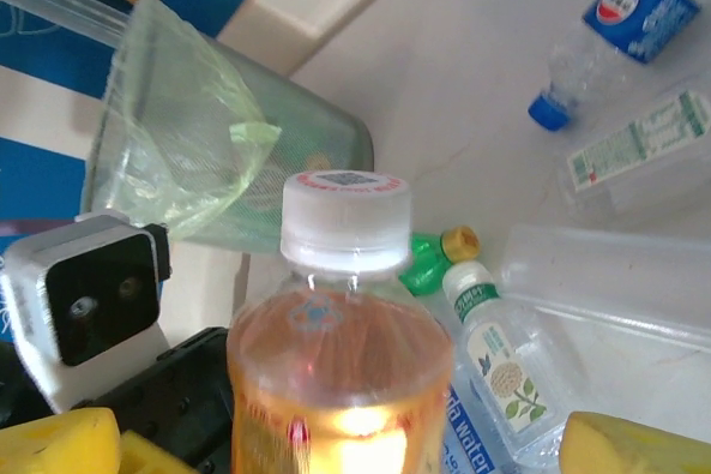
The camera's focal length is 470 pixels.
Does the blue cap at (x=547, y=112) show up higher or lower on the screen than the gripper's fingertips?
In the 2D image, the blue cap at (x=547, y=112) appears higher than the gripper's fingertips.

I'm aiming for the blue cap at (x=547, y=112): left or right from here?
Easy: right.

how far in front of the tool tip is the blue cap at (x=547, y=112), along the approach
Approx. 12.1 inches.

